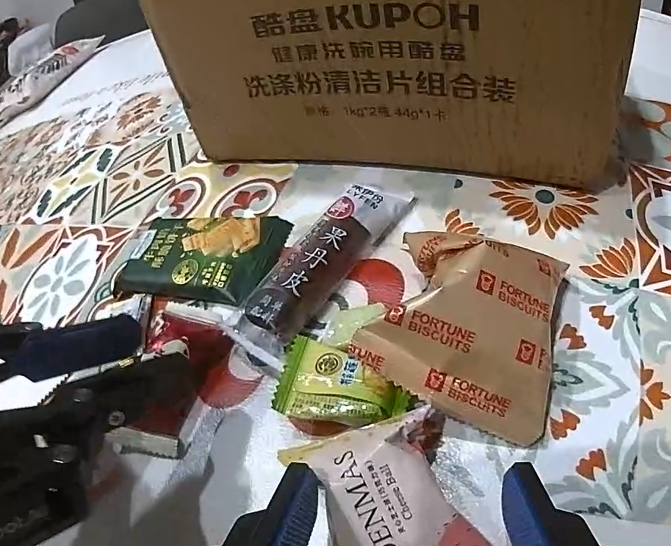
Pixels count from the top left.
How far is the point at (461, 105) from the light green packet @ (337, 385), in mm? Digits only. 134
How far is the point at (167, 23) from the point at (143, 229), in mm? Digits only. 123
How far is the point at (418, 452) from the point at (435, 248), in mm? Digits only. 71
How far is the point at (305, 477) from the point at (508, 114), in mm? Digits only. 169
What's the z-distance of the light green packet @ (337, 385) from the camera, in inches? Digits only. 5.8
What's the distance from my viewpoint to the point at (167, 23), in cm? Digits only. 20.1
